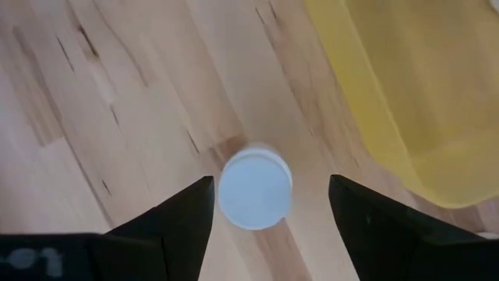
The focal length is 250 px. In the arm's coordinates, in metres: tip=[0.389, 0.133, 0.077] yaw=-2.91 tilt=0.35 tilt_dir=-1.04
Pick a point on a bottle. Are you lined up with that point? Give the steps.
Bottle: pixel (255, 187)
Spot straight below the gripper: (275, 183)
Error right in the image ≈ -0.009 m
Error up in the image ≈ -0.002 m
Image right, in the arm's axes = (cos(yaw), sin(yaw)) = (cos(-2.91), sin(-2.91)) = (-0.973, -0.230)
Image up, in the arm's axes = (-sin(yaw), cos(yaw)) = (0.230, -0.973)
Move = error right × image right + error up × image up = -0.009 × (-0.973, -0.230) + (-0.002) × (0.230, -0.973) = (0.008, 0.004) m
Goal = tip + move = (0.389, 0.133) + (0.008, 0.004) = (0.397, 0.137) m
Distance to move = √(0.008² + 0.004²) = 0.009 m
Lined up (within 0.02 m)? 0.009 < 0.02, so yes
